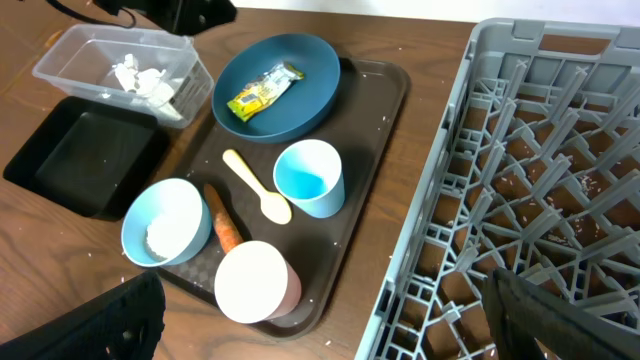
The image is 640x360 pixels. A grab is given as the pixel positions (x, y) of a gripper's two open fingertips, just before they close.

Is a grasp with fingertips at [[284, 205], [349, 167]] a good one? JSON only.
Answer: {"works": true}

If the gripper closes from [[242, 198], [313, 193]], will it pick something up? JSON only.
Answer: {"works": false, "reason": "slips"}

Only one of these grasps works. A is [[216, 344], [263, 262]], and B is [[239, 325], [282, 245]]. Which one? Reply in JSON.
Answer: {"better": "B", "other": "finger_hits_object"}

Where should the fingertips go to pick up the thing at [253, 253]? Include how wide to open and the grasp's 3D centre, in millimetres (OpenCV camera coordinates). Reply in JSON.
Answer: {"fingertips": [[244, 329], [279, 244]], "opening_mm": 90, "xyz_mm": [-57, 110, 337]}

